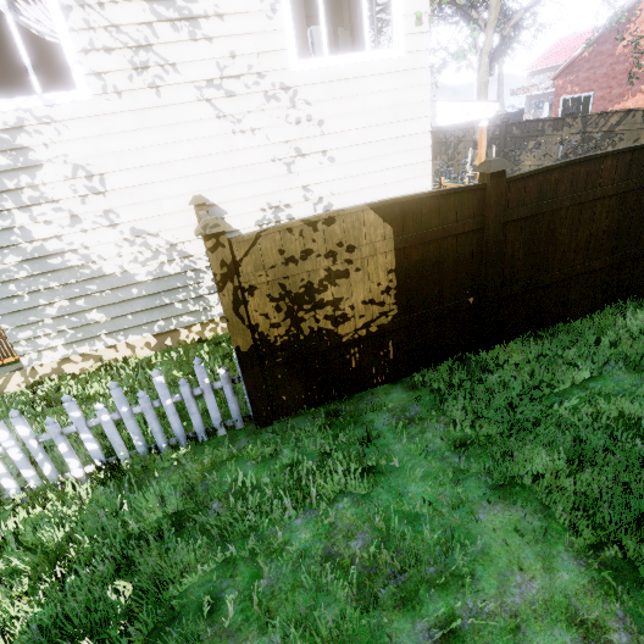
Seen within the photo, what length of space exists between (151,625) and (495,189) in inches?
214

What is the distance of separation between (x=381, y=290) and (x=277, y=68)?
413 centimetres

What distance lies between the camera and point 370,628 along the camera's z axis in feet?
8.87

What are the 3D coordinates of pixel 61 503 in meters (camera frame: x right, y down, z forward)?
(-2.88, 2.00, 4.15)

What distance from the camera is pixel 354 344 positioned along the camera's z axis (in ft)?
16.1

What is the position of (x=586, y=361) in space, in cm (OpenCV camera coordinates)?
(338, 52, 511)

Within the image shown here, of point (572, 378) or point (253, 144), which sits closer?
point (572, 378)

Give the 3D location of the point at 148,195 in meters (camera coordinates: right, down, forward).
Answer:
(-2.80, -2.02, 6.25)

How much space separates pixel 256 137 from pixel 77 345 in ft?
15.5

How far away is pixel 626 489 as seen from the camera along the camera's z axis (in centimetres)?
341

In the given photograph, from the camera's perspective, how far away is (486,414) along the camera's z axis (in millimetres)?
4486

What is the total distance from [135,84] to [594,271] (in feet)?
23.6

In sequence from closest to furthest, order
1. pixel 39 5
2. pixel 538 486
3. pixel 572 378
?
pixel 538 486 → pixel 572 378 → pixel 39 5

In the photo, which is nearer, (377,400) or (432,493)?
(432,493)

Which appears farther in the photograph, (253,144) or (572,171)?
(253,144)

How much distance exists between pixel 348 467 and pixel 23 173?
240 inches

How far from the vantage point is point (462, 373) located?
17.0 feet

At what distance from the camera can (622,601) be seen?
268cm

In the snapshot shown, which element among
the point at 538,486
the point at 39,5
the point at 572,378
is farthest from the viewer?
the point at 39,5

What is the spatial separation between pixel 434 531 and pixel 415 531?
0.53 feet

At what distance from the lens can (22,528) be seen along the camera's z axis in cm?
373

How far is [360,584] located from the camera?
298cm

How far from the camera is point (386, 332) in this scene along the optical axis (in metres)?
5.01
